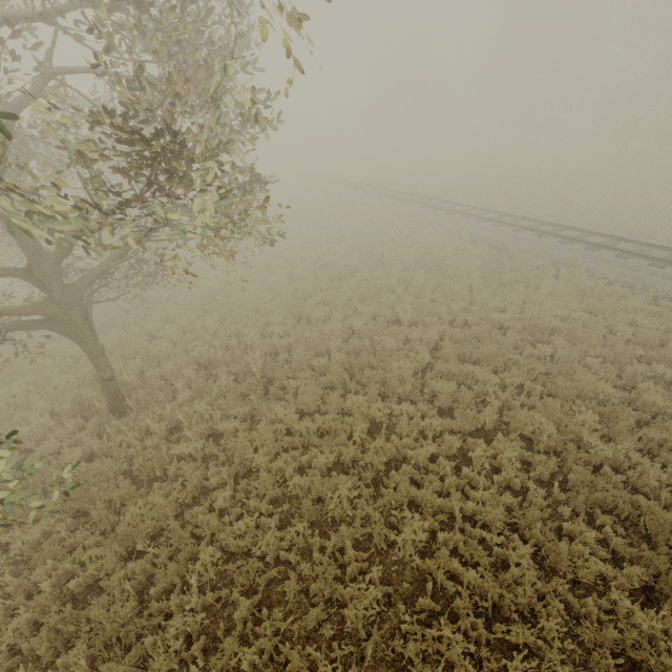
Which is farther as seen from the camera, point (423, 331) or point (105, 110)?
point (423, 331)

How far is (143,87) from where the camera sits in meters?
4.27

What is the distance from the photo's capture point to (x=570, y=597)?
16.6 feet

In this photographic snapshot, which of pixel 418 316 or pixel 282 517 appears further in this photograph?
pixel 418 316

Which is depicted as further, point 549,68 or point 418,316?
point 549,68

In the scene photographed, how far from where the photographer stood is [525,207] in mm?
21984

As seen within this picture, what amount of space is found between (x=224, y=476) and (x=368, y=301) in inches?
322

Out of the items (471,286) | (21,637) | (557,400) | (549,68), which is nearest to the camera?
(21,637)

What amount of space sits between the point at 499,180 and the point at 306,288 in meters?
25.6

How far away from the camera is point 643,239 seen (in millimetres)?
15852

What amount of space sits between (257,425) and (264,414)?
0.35 meters

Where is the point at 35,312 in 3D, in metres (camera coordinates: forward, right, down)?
(6.72, -6.02, -0.47)

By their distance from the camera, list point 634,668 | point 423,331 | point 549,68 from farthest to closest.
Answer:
point 549,68 → point 423,331 → point 634,668

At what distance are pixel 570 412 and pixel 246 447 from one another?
7.34m

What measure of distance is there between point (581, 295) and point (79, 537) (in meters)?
16.1

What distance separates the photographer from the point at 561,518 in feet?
19.9

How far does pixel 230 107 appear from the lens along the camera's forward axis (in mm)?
3695

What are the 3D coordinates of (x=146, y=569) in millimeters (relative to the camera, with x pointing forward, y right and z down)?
(5695, -3213, 3960)

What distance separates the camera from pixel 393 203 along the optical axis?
25.0 m

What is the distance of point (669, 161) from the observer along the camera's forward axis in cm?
3231

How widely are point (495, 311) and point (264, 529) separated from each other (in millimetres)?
10265

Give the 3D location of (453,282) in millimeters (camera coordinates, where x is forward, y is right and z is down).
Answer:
(13961, 4865, -2203)
